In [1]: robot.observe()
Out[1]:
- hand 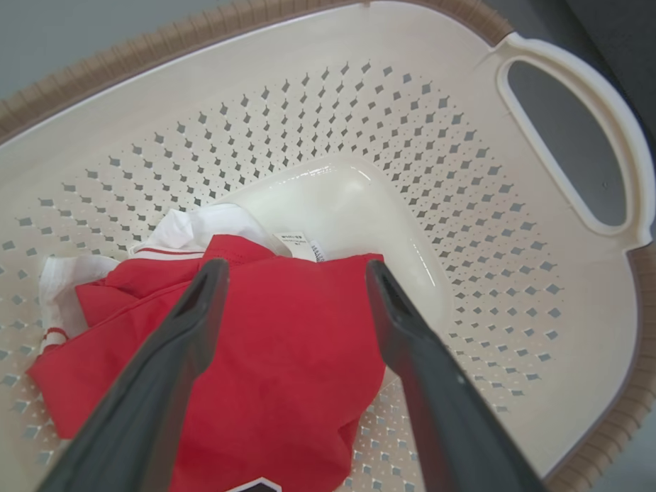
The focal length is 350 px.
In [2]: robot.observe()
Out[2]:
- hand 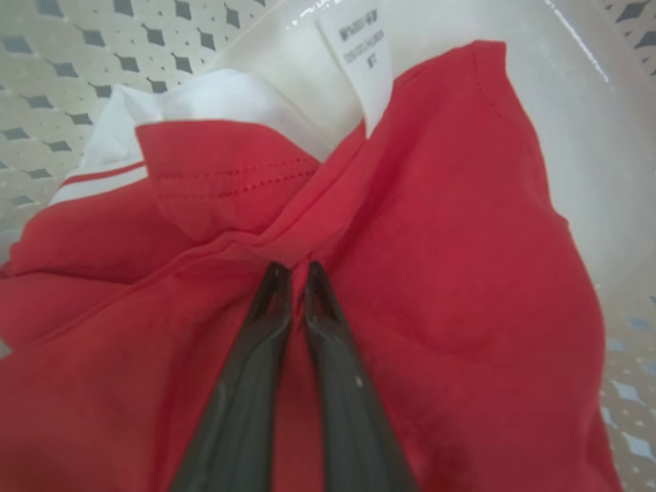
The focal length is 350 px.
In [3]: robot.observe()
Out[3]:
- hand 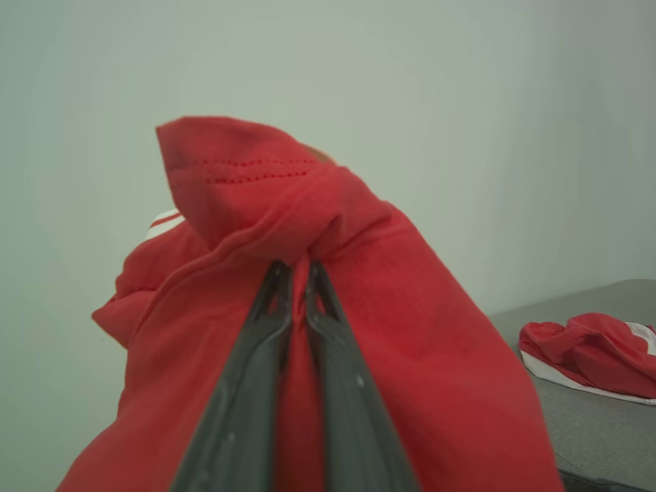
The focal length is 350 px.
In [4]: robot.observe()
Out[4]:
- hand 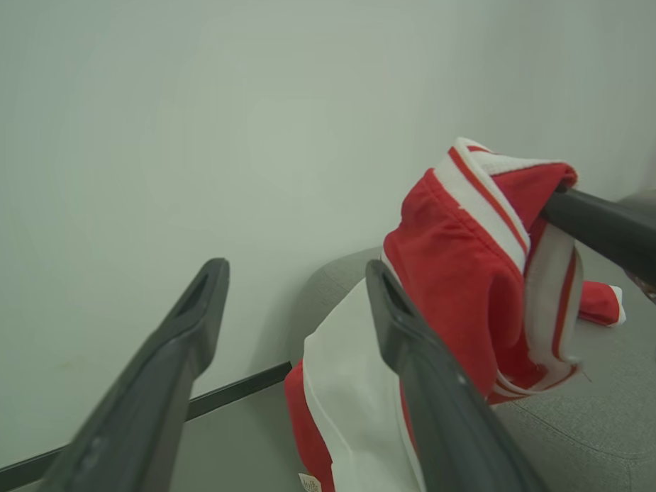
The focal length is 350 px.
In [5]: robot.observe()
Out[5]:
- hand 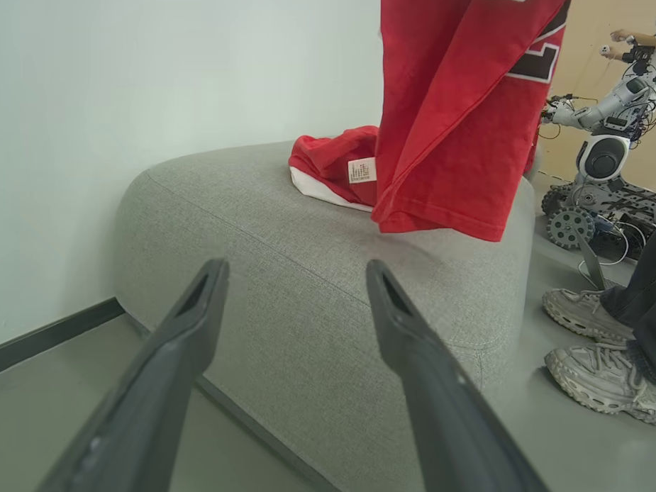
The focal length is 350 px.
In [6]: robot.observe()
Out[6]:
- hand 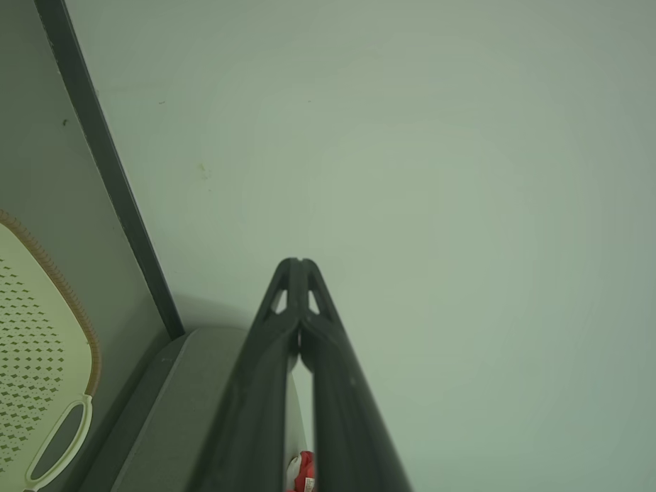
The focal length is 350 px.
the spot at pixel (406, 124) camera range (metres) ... 0.58
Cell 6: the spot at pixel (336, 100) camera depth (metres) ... 0.56
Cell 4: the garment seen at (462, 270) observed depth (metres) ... 0.15
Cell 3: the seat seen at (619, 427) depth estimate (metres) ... 0.46
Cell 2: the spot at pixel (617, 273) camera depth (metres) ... 0.15
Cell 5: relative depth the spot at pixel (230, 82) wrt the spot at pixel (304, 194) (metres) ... 0.14
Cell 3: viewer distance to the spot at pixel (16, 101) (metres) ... 0.37
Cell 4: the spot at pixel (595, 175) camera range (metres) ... 1.32
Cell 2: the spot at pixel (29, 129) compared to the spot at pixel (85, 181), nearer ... spot at pixel (29, 129)
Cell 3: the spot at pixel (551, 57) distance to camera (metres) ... 0.77
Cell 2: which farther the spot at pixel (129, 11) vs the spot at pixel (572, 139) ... spot at pixel (572, 139)
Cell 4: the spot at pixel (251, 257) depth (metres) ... 0.63
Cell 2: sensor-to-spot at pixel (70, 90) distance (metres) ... 0.12
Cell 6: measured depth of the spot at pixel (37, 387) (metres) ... 0.40
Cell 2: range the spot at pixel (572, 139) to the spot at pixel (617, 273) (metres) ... 0.06
